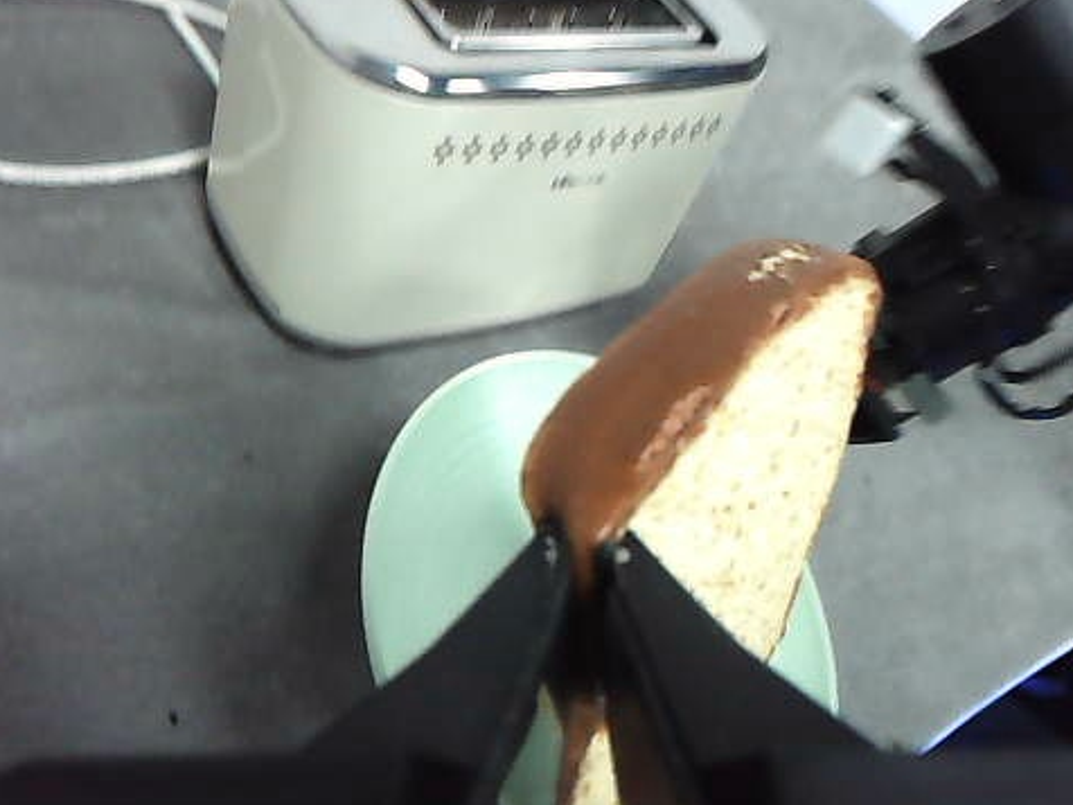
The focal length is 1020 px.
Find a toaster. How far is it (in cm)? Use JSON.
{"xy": [456, 154], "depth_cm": 42.9}
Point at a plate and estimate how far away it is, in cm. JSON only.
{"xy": [449, 522], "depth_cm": 40.7}
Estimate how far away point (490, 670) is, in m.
0.09
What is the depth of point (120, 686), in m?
0.39
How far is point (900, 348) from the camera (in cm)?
42.5
